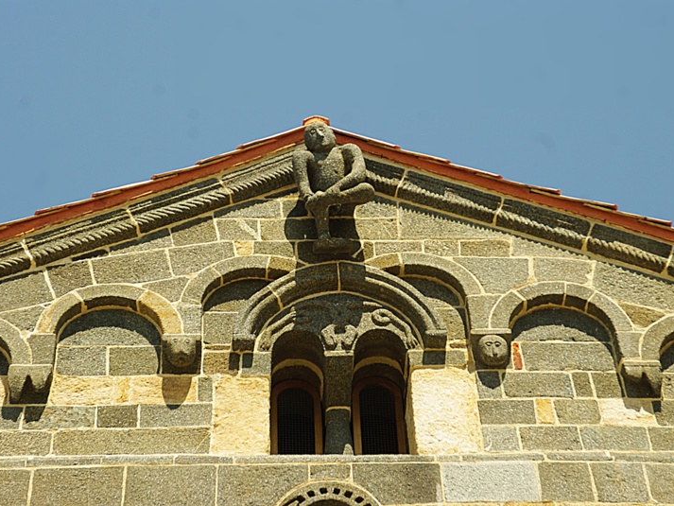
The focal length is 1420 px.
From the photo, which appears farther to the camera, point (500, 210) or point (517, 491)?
point (500, 210)

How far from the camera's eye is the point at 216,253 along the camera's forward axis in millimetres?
12645

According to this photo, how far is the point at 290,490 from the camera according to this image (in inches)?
432

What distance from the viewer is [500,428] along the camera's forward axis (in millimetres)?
11510

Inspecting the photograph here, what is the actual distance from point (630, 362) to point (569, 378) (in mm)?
535

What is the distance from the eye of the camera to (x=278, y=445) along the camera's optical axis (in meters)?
12.0

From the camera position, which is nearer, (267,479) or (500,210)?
(267,479)

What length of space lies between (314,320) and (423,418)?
4.44ft

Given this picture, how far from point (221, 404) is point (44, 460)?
1.47 meters

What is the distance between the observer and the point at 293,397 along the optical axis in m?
12.4

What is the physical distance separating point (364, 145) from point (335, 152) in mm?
486

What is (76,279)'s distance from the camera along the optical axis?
12392 mm

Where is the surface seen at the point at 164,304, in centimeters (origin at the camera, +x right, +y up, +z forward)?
(-148, -44, 1218)

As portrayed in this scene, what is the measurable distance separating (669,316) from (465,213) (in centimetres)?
208

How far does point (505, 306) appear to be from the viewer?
12251 mm

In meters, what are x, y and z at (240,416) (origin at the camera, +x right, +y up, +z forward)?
(-0.78, -1.32, 11.53)

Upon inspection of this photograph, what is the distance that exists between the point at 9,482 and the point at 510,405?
13.2ft

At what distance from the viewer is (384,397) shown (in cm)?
1240

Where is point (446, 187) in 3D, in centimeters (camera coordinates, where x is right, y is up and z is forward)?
(102, 61, 1326)

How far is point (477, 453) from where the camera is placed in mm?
11332
